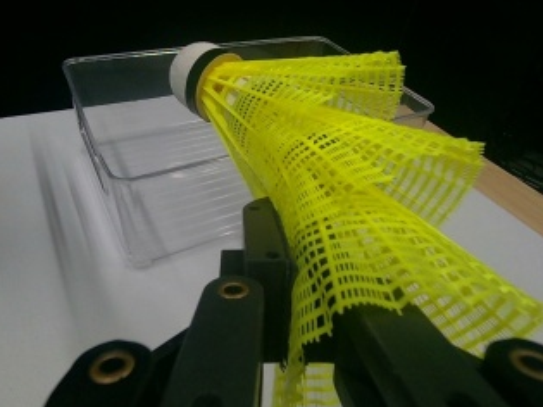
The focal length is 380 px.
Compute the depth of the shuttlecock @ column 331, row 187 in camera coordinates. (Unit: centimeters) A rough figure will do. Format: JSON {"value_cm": 9}
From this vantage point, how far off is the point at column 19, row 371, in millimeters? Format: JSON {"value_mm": 185}
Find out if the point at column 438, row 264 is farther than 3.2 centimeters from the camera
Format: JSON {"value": true}
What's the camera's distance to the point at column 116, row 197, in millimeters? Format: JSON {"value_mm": 202}
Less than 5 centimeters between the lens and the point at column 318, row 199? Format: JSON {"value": false}
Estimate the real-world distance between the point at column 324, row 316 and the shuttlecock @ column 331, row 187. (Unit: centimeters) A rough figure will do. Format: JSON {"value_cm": 3}
